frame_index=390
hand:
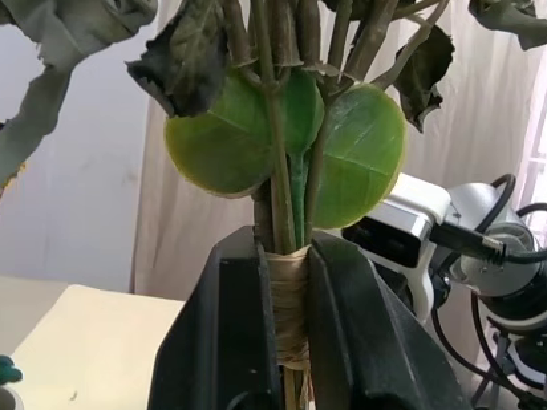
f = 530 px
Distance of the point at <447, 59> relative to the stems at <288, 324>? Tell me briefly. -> Looks like 8.0 centimeters.
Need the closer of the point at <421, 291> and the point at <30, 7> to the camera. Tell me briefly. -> Looks like the point at <30, 7>.
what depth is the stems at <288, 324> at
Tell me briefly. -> 9.4 centimeters.
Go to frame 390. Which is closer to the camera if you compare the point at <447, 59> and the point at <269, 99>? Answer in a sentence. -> The point at <269, 99> sits closer.
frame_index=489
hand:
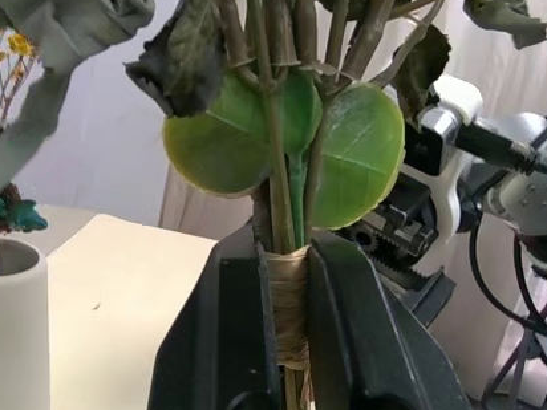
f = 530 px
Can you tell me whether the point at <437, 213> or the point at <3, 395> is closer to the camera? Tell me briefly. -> The point at <3, 395>.
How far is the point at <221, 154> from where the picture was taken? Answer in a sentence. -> Its depth is about 9.0 centimeters.
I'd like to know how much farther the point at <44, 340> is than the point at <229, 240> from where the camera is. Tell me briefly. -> Looks like 16.9 centimeters.
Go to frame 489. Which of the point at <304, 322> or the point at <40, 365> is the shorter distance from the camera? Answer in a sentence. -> It's the point at <304, 322>.
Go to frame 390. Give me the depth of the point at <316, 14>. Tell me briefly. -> About 8.7 centimeters from the camera.
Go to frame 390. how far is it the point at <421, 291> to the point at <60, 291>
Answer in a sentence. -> That's roughly 58.2 centimeters.
